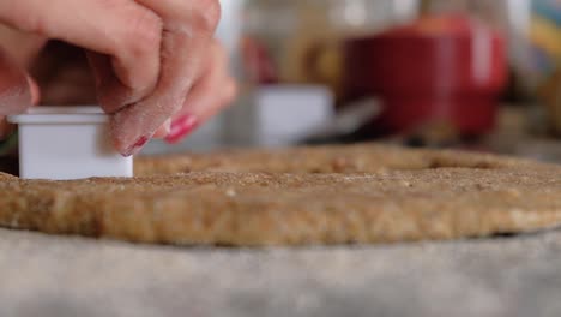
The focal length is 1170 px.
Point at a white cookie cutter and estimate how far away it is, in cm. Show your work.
Pixel: (67, 144)
Edge pixels: (8, 120), (132, 159)
Size in the image = sqrt((132 - 8)**2 + (159 - 120)**2) = 130 px
True size ~ 5.3 cm
Distance = focal length * true size / size in the image = 1170 * 5.3 / 130 = 47.7 cm
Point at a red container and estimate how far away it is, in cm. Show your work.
Pixel: (430, 75)
Edge pixels: (345, 72), (506, 76)
Size in the image = sqrt((506 - 345)**2 + (76 - 72)**2) = 161 px
True size ~ 14.2 cm
Distance = focal length * true size / size in the image = 1170 * 14.2 / 161 = 103.2 cm
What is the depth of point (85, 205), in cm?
40.0
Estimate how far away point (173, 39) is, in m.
0.460
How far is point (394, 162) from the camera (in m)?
0.553
